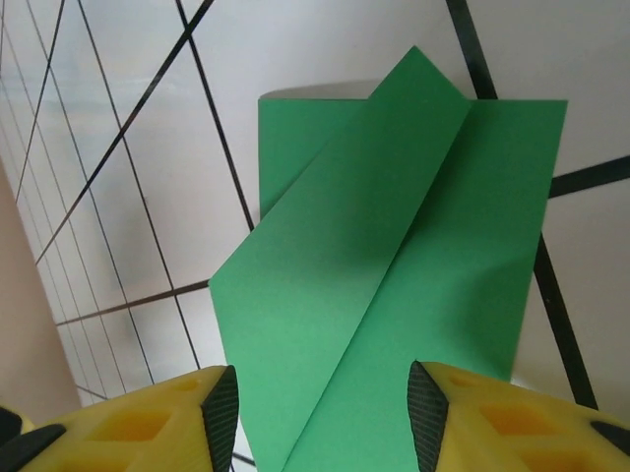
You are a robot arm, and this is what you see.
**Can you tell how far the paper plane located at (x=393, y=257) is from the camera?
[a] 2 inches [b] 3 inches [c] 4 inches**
c

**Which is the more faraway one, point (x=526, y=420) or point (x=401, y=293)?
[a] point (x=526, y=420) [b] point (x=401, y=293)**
b

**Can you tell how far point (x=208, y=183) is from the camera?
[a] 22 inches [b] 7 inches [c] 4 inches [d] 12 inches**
b

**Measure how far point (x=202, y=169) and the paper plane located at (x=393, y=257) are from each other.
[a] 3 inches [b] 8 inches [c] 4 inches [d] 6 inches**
c

